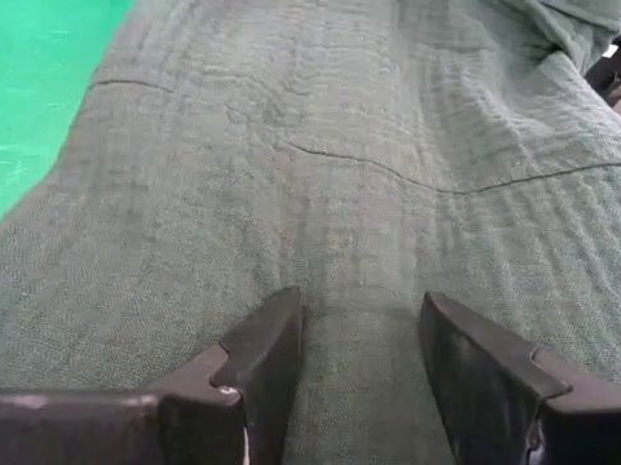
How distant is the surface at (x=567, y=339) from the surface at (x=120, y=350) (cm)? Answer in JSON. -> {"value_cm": 10.7}
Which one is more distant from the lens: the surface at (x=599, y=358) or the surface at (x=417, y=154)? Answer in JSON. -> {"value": "surface at (x=417, y=154)"}
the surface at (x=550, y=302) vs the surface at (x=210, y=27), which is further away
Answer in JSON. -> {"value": "surface at (x=210, y=27)"}
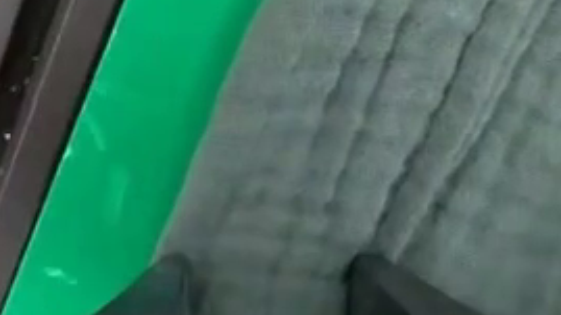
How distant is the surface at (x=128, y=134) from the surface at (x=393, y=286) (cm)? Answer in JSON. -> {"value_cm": 4.5}
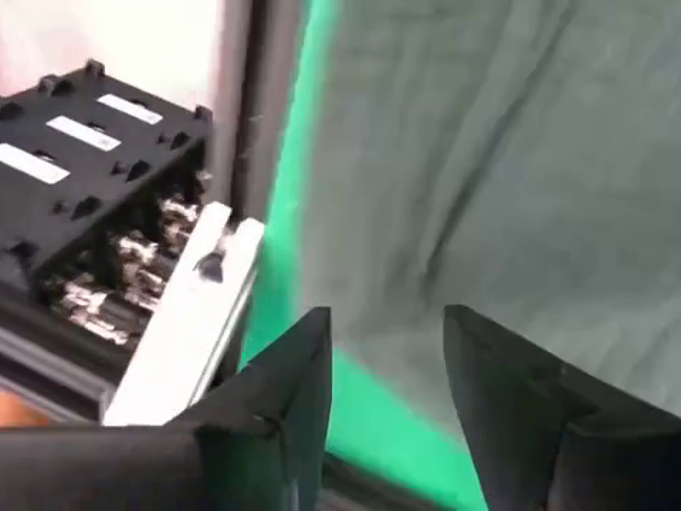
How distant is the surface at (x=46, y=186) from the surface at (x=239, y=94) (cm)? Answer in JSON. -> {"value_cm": 20.4}
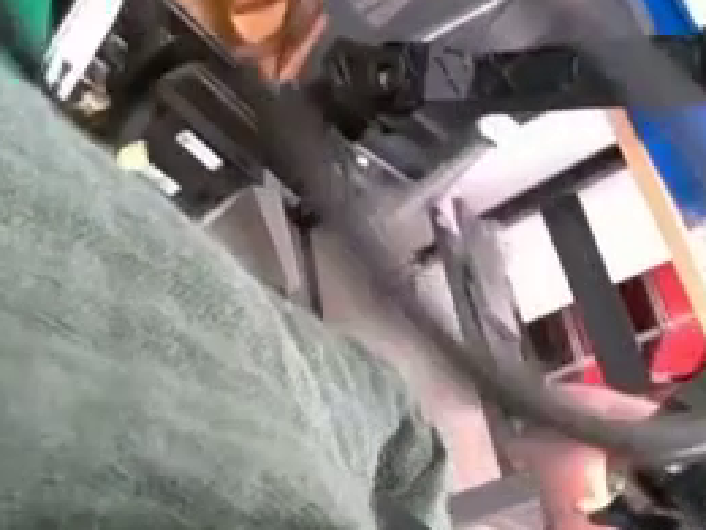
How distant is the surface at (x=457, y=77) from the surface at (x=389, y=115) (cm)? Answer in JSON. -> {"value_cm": 5.6}
